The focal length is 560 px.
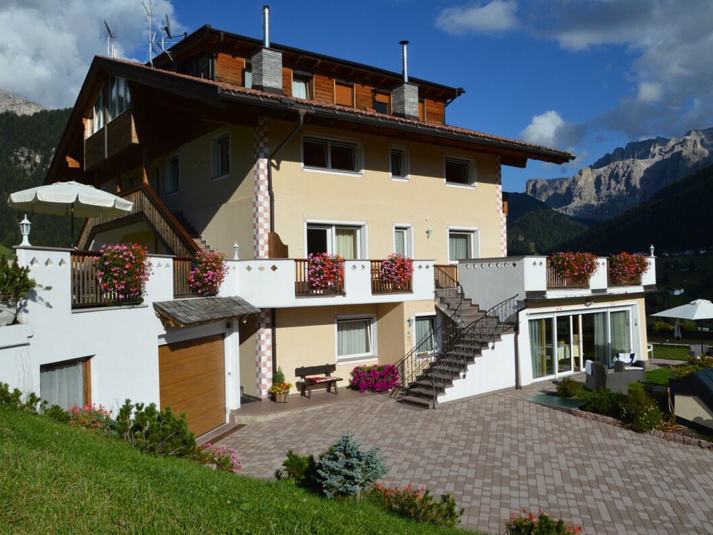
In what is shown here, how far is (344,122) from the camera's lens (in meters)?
17.6

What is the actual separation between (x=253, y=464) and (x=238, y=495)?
4.99 meters

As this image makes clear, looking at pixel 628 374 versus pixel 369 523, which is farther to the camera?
pixel 628 374

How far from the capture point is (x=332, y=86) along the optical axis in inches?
818

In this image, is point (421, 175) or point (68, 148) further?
point (68, 148)

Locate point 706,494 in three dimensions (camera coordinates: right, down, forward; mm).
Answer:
(5928, 3839, 9363)

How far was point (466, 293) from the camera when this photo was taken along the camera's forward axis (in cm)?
2017

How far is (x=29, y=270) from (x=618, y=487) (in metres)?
10.1

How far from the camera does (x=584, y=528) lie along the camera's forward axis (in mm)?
8085

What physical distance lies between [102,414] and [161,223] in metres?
8.92

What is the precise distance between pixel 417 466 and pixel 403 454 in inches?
31.2

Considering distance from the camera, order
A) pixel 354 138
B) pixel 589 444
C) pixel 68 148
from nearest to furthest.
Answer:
pixel 589 444 < pixel 354 138 < pixel 68 148

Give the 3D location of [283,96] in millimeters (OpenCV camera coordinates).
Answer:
(-2094, -4916, 16031)

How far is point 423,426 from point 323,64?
44.1ft

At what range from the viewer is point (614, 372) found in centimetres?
1640

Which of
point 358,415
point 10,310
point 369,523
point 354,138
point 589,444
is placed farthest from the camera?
point 354,138

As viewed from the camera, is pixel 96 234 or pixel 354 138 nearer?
pixel 354 138

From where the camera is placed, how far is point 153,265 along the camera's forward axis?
1123 centimetres

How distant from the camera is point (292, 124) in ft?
56.2

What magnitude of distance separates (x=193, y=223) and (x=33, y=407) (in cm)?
1283

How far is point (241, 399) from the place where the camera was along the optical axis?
16510 mm

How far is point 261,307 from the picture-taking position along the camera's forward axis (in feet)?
50.2

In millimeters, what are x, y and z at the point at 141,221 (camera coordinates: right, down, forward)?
(-7600, -1621, 19666)
